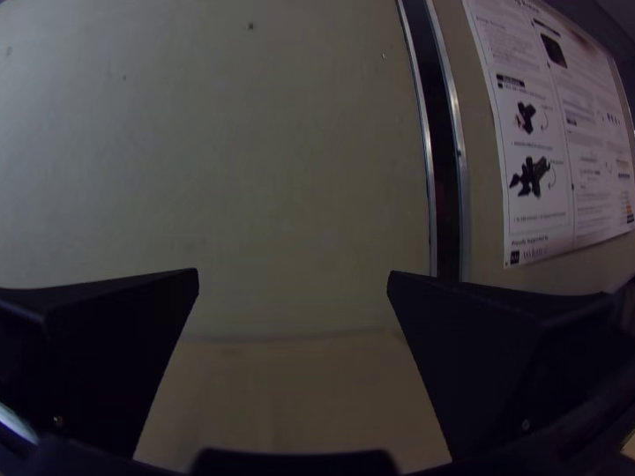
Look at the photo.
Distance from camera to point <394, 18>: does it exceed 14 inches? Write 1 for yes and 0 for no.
1
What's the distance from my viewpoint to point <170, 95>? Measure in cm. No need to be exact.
52 centimeters.
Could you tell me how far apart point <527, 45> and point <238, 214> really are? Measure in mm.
999 millimeters.
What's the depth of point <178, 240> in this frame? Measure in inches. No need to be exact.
21 inches.
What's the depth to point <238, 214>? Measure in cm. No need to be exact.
56 centimeters.
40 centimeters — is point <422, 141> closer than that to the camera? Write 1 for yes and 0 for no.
0
